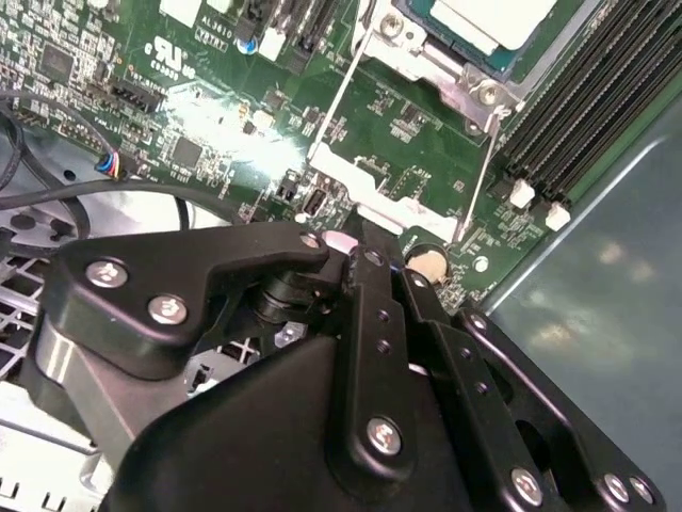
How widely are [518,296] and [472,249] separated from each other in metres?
0.033

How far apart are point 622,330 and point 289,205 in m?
0.183

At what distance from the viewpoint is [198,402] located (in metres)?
0.064

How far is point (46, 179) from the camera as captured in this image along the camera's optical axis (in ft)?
0.608

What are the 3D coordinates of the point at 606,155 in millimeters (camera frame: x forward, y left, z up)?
(183, -117, 43)

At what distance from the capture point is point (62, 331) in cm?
6.8

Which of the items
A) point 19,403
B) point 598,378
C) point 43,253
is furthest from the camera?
point 598,378

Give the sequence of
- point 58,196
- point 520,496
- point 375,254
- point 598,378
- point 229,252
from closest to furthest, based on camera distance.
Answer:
point 520,496 < point 229,252 < point 375,254 < point 58,196 < point 598,378

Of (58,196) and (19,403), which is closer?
(19,403)

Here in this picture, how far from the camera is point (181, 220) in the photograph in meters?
0.205

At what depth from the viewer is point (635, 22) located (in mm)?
158

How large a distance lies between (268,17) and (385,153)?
7.1 cm

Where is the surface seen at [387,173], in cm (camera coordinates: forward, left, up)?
(19.1, -2.2, 3.6)

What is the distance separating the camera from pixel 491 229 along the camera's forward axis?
0.204m

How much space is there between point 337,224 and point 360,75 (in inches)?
2.69

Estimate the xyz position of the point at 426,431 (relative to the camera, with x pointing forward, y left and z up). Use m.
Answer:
(0.079, -0.016, -0.033)

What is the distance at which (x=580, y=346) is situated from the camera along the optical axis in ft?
0.736

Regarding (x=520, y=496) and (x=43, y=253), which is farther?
(x=43, y=253)

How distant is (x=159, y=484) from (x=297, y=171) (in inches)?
6.12

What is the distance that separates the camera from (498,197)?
196 mm

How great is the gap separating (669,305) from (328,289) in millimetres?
193

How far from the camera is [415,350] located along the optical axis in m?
0.106
